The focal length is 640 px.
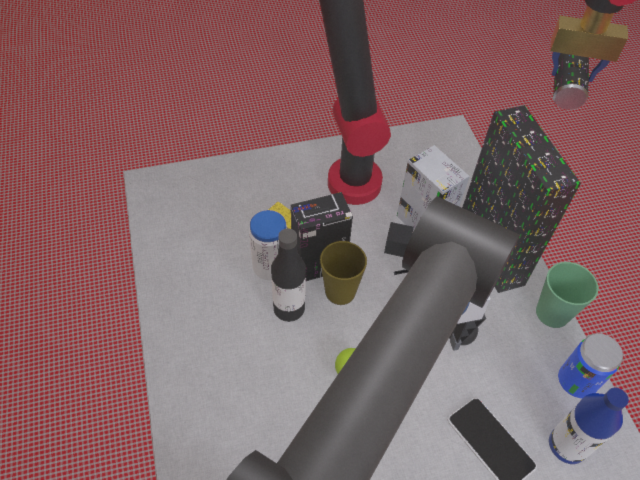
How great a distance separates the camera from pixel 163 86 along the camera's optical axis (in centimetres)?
295.1

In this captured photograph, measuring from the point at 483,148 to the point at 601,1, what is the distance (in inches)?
12.78

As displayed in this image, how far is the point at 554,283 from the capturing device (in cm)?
120.0

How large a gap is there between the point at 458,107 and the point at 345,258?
1927 millimetres

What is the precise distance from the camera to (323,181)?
4.599ft

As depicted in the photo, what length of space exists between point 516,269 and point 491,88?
2025 mm

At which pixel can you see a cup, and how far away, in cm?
(569, 289), 120.1 cm

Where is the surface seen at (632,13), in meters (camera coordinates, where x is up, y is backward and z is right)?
(1.199, -3.390, 1.655)

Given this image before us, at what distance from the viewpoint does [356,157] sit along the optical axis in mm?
1279

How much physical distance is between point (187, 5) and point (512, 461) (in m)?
2.943

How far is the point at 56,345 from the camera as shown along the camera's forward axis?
85.59 inches

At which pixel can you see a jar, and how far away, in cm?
[265, 241], 114.2 cm

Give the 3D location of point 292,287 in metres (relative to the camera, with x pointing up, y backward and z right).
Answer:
(-0.082, -1.099, -0.047)

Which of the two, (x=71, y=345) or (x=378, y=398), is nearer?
(x=378, y=398)

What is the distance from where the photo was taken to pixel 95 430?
2008 mm

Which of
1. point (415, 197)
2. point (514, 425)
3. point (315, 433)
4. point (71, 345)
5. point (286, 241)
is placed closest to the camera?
point (315, 433)

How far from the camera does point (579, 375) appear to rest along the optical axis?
3.509 feet

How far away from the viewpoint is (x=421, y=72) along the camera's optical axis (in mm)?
3061

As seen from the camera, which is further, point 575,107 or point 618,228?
point 618,228
